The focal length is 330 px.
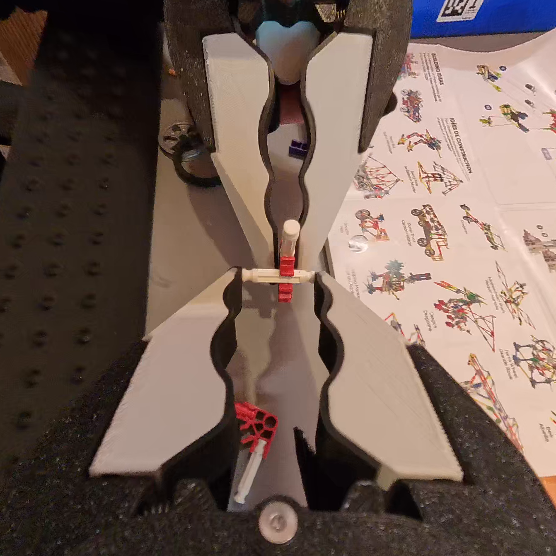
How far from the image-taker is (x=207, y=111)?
143 mm

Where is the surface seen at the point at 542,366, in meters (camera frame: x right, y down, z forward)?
(0.162, 0.056, 0.198)

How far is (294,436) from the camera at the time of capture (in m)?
0.186

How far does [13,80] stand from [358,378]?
1.792 meters

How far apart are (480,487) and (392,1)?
0.512 ft

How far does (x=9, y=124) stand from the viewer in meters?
0.419

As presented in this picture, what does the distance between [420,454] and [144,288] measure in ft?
0.635

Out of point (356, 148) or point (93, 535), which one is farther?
point (356, 148)

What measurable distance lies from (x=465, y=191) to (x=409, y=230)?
69 millimetres

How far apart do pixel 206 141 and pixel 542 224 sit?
0.863 feet

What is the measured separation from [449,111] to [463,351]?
0.230 meters

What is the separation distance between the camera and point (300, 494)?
0.564 ft

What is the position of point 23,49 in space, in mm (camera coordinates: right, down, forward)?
(-465, -412, 662)

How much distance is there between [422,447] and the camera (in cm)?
6.4

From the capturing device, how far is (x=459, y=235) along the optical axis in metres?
0.240

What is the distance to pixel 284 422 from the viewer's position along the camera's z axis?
7.44 inches

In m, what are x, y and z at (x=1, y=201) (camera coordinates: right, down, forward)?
(-0.176, -0.047, 0.221)

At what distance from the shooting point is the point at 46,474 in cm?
5.8

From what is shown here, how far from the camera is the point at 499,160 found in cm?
29.5
